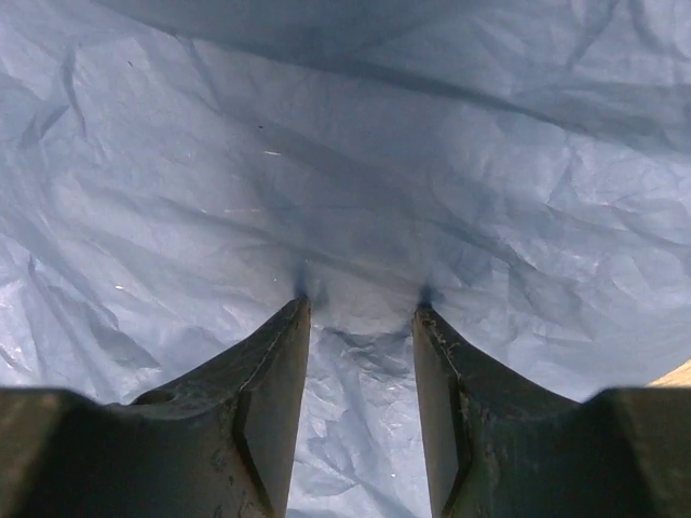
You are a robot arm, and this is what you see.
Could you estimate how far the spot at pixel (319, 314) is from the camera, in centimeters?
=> 15 cm
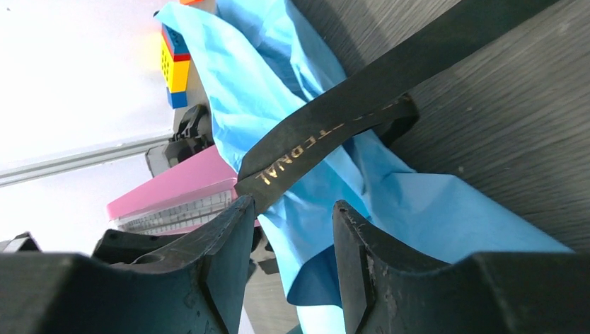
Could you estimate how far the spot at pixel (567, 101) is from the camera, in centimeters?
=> 14 cm
